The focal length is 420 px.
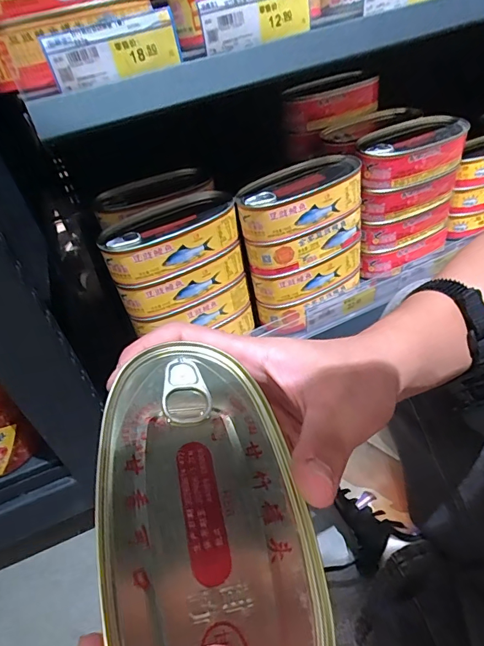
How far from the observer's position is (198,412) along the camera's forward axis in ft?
0.58

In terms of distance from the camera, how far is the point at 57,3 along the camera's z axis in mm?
292

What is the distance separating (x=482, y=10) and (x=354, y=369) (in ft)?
1.43

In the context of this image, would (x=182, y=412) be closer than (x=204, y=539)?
No

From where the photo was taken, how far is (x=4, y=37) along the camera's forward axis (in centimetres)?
29.5

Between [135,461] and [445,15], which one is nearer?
[135,461]

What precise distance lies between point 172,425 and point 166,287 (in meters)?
0.27

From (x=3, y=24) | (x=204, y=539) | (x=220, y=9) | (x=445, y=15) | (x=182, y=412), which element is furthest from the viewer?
(x=445, y=15)

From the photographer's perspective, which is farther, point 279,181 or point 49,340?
point 279,181

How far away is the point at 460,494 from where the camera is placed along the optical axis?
0.35m

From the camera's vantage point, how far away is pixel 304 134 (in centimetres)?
56.3

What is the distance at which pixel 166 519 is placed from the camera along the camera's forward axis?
0.14m

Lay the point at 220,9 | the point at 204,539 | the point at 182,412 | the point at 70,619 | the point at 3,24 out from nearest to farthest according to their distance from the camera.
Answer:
1. the point at 204,539
2. the point at 182,412
3. the point at 3,24
4. the point at 220,9
5. the point at 70,619

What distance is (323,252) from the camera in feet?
1.53

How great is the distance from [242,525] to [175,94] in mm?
315

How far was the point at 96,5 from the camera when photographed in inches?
11.95

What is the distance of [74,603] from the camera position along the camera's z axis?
0.47m

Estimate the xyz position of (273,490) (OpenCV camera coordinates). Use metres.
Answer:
(0.012, 0.064, 0.160)

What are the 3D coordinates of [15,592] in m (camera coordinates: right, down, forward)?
(-0.265, 0.314, 0.486)

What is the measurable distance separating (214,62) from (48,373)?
302 millimetres

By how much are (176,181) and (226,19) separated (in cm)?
21.8

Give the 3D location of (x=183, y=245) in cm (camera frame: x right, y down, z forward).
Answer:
(-5.7, -7.5, 40.6)

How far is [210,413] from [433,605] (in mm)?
284
